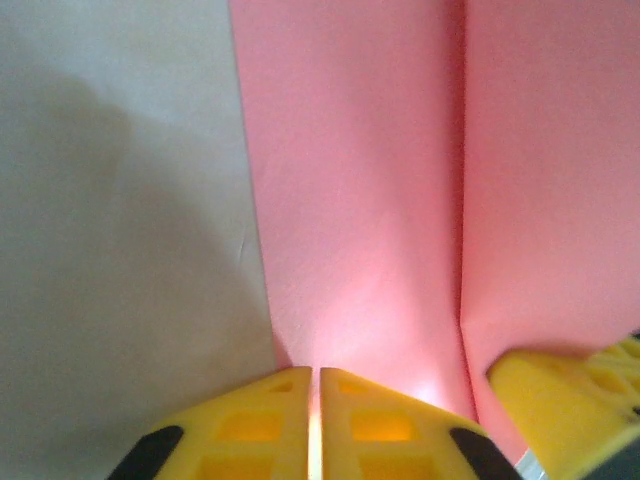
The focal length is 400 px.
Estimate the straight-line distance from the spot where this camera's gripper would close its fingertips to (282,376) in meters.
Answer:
0.013

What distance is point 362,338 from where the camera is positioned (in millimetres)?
104

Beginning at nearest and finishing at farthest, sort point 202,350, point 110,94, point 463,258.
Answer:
point 110,94 < point 202,350 < point 463,258

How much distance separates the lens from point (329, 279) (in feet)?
0.295

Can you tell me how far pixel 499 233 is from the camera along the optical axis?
0.112 m

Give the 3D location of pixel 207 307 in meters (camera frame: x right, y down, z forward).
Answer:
(-0.020, 0.012, 0.073)

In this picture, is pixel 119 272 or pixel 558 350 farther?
pixel 558 350

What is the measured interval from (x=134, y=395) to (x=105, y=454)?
0.039ft

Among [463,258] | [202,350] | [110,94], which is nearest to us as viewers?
[110,94]

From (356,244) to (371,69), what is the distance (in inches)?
1.49

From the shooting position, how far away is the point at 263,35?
65 mm

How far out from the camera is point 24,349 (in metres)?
0.057

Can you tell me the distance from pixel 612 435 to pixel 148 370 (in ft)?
0.405

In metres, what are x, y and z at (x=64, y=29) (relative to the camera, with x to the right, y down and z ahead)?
(-0.031, -0.027, 0.049)

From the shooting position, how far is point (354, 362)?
0.105 metres

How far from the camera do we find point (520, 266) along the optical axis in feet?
0.373

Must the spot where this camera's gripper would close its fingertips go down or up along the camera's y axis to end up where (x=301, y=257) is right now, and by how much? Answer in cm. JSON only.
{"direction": "up", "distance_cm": 3.1}

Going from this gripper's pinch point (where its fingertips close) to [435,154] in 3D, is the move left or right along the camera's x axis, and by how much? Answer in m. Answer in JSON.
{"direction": "right", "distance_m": 0.030}

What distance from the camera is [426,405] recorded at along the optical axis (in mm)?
73

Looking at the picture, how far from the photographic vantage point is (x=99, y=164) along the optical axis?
56 millimetres

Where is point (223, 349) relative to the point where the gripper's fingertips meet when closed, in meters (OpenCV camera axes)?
(-0.019, -0.013, -0.016)

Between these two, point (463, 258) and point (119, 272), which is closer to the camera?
point (119, 272)

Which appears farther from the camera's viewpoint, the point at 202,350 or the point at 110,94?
the point at 202,350

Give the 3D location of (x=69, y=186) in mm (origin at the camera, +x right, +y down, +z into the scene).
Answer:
(-34, -8, 54)

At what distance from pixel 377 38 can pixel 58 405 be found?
8.7 cm

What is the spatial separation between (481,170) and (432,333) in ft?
0.172

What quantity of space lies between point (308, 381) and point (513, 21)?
9.0cm
